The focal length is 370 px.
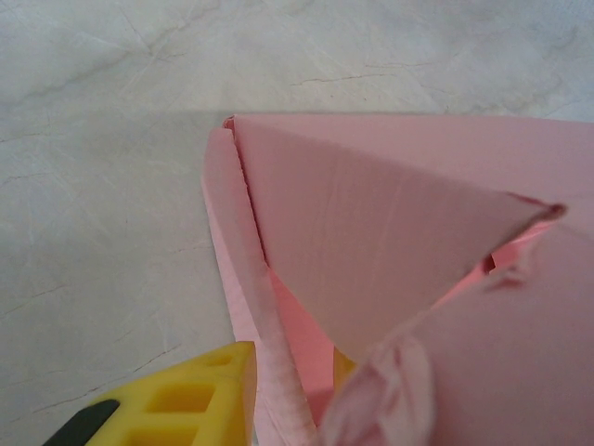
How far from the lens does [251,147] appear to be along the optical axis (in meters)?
0.109

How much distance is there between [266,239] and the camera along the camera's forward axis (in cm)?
10.3

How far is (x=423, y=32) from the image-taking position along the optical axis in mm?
246

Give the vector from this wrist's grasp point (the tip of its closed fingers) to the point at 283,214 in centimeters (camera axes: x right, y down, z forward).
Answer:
(-0.3, -3.8, 0.3)

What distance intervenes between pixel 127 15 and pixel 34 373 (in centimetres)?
15.0

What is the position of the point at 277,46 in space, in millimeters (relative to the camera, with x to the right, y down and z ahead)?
(-7, -93, 191)

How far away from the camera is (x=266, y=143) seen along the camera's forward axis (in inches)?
4.01

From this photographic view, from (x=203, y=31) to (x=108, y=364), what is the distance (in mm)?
152

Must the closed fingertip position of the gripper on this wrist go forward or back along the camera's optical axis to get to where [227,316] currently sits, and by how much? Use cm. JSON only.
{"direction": "forward", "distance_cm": 4.3}

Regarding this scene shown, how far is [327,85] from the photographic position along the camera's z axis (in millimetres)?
195

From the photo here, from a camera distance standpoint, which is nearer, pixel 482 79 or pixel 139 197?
pixel 139 197

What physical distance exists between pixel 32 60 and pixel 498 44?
1.002 ft

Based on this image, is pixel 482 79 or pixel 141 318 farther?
pixel 482 79

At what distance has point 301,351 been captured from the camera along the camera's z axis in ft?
0.450

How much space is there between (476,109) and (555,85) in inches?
4.36

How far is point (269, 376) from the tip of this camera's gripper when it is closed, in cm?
0.9

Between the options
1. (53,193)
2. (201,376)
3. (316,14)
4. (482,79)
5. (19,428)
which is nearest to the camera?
(201,376)

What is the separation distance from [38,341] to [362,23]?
0.231m

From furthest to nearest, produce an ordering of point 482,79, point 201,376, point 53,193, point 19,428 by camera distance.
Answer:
1. point 482,79
2. point 53,193
3. point 19,428
4. point 201,376

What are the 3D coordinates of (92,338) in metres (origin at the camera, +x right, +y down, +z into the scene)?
(-0.065, 0.037, 0.117)

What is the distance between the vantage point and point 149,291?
128 millimetres

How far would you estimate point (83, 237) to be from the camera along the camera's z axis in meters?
0.126

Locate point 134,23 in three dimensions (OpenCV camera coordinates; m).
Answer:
(-0.071, -0.090, 0.163)

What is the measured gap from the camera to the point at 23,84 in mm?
136

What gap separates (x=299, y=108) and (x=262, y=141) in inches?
3.39

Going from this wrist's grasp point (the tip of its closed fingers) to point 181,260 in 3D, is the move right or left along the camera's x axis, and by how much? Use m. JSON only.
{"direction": "left", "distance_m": 0.042}

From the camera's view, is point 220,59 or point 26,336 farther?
point 220,59
